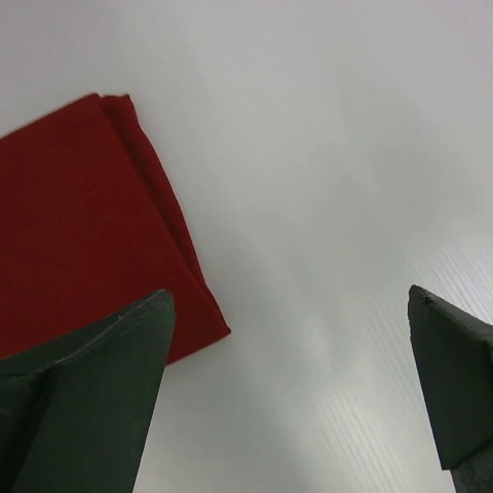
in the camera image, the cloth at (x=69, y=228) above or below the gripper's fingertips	above
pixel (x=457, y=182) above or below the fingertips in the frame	above
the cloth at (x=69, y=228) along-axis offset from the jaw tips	12.3 cm
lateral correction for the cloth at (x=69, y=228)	left
